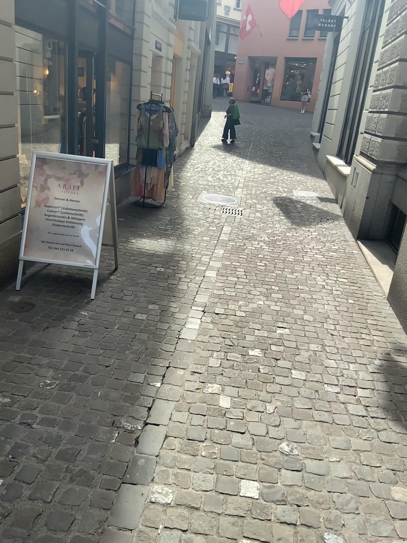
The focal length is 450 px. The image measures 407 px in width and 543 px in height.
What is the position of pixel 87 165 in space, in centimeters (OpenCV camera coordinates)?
(-98, -84, 380)

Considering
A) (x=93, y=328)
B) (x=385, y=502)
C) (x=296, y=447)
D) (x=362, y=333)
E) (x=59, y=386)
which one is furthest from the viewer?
(x=362, y=333)

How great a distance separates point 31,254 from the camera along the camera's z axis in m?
3.70

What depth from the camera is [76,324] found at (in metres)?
3.23

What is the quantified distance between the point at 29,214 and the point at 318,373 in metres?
2.58

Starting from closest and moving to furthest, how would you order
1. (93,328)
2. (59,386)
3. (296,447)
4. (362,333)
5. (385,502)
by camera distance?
(385,502) < (296,447) < (59,386) < (93,328) < (362,333)

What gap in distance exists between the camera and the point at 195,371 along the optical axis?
283 cm

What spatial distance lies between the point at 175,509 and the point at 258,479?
0.41 meters

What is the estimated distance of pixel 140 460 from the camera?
206 centimetres

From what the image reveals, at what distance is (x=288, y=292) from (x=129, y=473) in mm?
2606

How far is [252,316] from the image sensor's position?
12.1 ft

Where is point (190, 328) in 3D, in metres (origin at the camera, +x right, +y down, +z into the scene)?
(-0.09, 0.47, 3.38)

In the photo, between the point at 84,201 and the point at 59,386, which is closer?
the point at 59,386

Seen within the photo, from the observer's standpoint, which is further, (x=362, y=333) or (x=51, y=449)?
(x=362, y=333)

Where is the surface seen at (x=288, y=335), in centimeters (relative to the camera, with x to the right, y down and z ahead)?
(65, 53, 343)

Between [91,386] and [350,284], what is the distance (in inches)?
123

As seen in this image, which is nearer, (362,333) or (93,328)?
(93,328)

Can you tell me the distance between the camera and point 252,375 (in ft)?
9.33

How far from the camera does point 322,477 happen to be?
2.07m

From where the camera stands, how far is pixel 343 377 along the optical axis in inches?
115

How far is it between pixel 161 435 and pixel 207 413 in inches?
12.1

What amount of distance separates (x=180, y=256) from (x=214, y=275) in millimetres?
590

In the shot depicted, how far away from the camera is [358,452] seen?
89.1 inches
